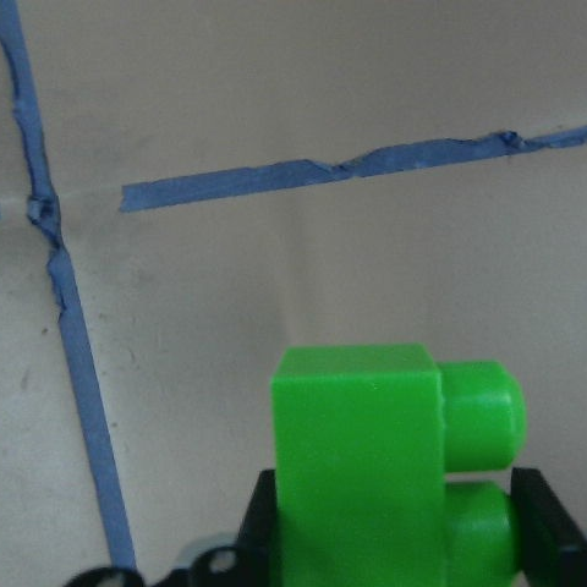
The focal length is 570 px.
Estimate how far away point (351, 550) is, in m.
0.129
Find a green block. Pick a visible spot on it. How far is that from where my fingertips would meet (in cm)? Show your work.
Where the fingertips would meet: at (400, 502), depth ≈ 16.0 cm
Green block: at (372, 421), depth ≈ 12.7 cm
Ahead = object depth - fingertip depth = 12.7 - 16.0 = -3.3 cm
Right of the fingertips ≈ -0.8 cm
Down from the fingertips ≈ -3.0 cm
Straight-line distance = √(ahead² + right² + down²) = √((-3.3)² + (-0.8)² + (-3.0)²) = 4.5 cm
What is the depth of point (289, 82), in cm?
21.3
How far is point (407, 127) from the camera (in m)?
0.218
